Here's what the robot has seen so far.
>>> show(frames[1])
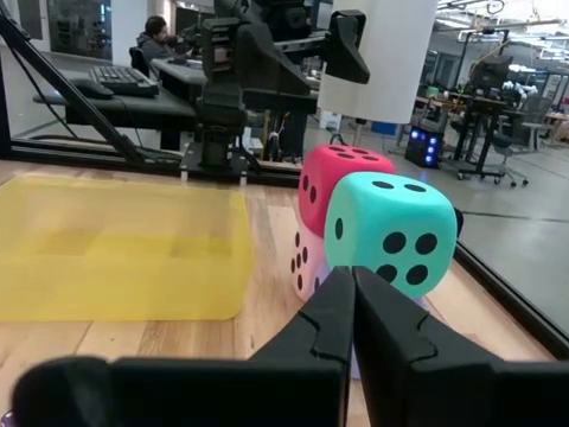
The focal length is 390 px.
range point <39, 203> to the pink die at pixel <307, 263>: 309 mm
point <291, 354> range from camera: 59 mm
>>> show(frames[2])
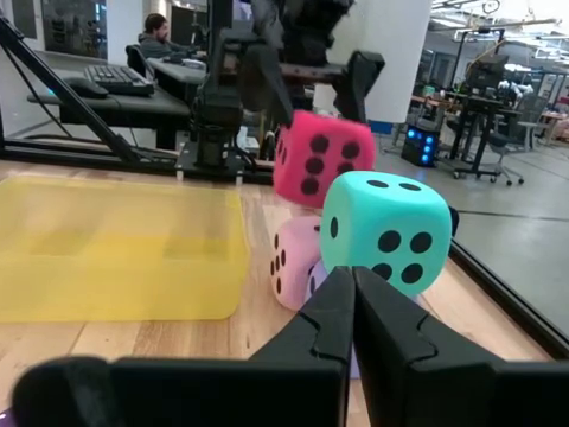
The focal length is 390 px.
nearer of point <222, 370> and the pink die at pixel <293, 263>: point <222, 370>
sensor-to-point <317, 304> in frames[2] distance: 78 mm
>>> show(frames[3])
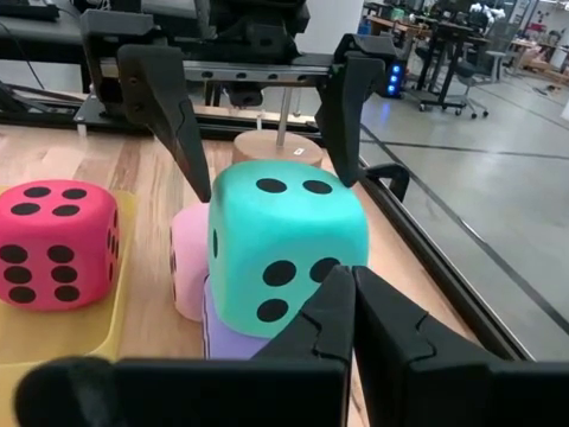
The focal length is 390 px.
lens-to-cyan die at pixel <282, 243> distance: 186 mm
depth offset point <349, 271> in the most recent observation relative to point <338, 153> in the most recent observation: -135 mm
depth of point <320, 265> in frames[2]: 327 mm
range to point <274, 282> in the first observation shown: 438 mm
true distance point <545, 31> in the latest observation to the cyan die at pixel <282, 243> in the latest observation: 6486 mm
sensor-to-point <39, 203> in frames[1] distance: 450 mm
